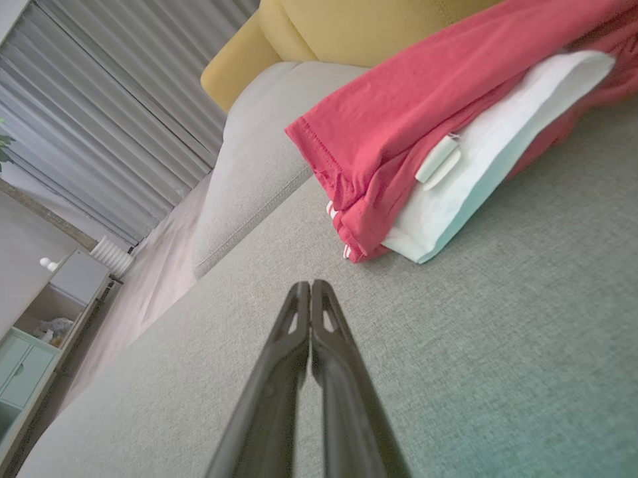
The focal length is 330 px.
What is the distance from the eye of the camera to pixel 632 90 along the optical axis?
157 millimetres

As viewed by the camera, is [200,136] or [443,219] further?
[200,136]

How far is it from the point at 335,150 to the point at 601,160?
14.5 cm

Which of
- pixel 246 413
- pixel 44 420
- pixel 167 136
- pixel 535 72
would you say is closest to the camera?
pixel 246 413

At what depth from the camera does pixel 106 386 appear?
0.39 meters

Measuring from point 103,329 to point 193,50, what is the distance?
2.60 m

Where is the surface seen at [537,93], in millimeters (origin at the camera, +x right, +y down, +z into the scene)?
(95, -63, 147)

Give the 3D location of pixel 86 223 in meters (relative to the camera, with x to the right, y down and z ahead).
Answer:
(-2.430, -0.167, 3.326)

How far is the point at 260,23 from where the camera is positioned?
7.333 ft

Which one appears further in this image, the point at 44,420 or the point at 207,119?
the point at 207,119

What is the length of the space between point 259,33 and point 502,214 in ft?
8.83

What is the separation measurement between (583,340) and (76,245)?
12.576 feet

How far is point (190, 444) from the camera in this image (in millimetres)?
205

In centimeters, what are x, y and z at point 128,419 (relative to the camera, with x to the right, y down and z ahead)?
(-17.7, 16.7, 28.1)

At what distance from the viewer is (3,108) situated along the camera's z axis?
2984 millimetres

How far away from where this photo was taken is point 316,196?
0.34 meters

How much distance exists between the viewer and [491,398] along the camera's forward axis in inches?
4.77

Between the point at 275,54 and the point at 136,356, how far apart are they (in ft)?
8.36

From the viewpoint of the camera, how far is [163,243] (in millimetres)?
2848

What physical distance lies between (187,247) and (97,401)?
1.88 m

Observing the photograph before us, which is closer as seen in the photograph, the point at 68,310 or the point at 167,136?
the point at 68,310

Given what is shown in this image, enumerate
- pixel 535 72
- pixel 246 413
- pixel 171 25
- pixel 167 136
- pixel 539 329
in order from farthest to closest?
pixel 167 136
pixel 171 25
pixel 535 72
pixel 539 329
pixel 246 413

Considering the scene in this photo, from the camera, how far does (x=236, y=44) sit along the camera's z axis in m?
2.45
